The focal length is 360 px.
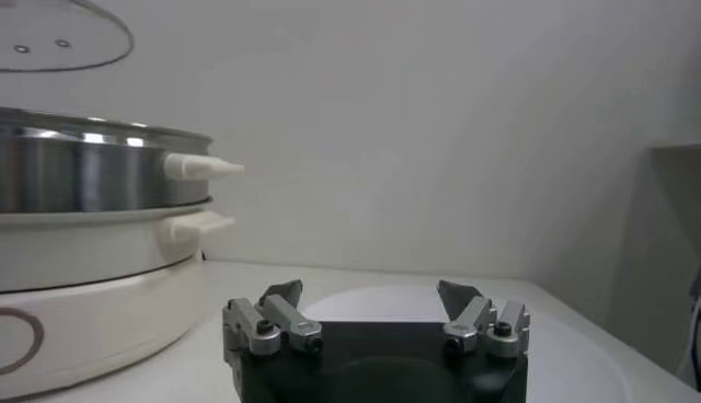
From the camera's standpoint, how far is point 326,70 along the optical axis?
2.190 feet

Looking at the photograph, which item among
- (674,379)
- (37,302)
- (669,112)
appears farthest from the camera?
(669,112)

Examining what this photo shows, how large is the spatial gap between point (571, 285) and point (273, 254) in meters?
0.591

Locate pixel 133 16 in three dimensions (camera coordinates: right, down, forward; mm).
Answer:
(-418, -351, 670)

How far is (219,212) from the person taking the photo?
69.9 cm

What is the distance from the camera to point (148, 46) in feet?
2.214

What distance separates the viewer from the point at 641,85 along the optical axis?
0.656 m

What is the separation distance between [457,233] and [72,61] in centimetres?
81.1

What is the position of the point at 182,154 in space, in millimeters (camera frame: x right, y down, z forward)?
(-159, -44, 330)

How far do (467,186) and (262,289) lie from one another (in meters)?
0.415

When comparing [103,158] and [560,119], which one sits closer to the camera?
[103,158]

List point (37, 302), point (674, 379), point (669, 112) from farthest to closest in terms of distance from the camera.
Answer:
1. point (669, 112)
2. point (674, 379)
3. point (37, 302)

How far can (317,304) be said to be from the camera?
43.5 centimetres

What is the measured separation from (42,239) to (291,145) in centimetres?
46.0

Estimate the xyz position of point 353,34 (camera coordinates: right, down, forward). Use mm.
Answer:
(-2, -310, 658)

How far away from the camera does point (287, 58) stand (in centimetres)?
66.8

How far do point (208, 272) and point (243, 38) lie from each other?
0.433 m

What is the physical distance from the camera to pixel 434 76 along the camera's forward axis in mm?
662

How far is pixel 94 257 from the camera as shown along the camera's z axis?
284mm

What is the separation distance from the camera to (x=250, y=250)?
705mm

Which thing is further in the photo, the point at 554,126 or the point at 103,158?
the point at 554,126

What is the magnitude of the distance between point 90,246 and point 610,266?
0.830 meters
